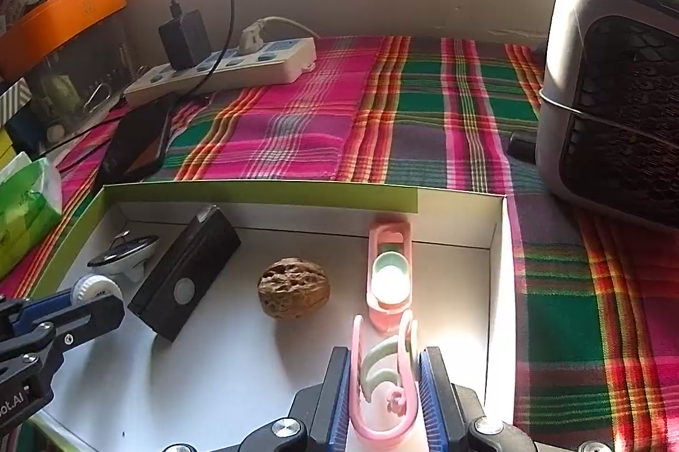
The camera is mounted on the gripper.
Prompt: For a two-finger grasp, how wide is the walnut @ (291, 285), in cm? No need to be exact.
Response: roughly 3 centimeters

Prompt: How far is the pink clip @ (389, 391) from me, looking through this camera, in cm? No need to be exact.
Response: roughly 11 centimeters

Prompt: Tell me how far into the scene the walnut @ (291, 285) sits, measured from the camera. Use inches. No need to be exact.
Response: roughly 5 inches

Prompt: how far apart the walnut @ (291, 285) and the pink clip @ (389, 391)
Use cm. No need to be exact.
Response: roughly 6 centimeters

